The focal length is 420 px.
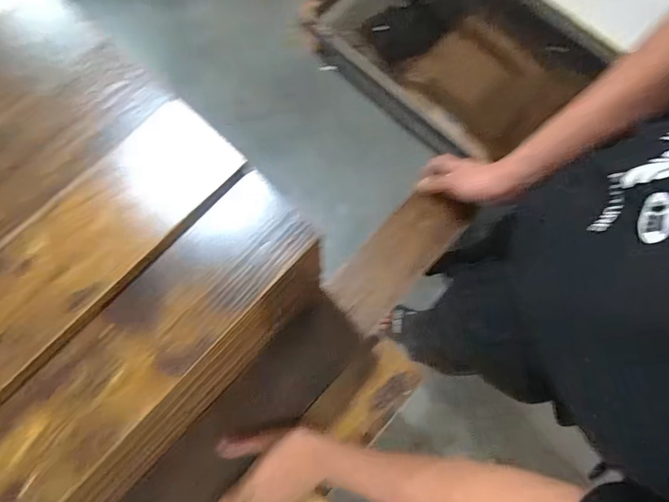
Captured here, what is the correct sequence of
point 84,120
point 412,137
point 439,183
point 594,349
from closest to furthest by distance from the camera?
point 84,120 < point 594,349 < point 439,183 < point 412,137

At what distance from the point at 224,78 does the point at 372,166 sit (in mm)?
710

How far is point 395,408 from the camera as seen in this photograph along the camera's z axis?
61.5 cm

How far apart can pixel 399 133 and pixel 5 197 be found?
1.394 meters

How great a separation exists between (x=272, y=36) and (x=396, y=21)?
1.711 ft

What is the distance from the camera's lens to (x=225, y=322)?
0.383m

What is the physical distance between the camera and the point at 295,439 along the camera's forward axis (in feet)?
1.719

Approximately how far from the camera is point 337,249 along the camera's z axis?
1.617 m

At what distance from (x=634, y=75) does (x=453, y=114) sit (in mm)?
1154

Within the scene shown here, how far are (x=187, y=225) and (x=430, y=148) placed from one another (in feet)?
4.432

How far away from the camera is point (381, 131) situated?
1.607m

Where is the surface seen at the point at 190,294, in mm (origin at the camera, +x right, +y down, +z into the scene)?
(-133, 40, 387)

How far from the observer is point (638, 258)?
44.9 cm

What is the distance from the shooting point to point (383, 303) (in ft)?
2.090

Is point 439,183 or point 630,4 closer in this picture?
point 439,183

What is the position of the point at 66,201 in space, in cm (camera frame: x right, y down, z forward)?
(-25.0, -4.6, 39.1)

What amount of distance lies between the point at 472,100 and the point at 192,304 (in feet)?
5.317

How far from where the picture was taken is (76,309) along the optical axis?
368 millimetres

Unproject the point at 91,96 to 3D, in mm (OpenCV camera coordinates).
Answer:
(-236, -150, 406)

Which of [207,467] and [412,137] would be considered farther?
[412,137]

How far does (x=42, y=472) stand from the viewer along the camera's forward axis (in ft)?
1.132

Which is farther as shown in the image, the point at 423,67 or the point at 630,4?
the point at 423,67

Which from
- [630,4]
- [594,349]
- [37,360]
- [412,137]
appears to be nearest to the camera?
[37,360]
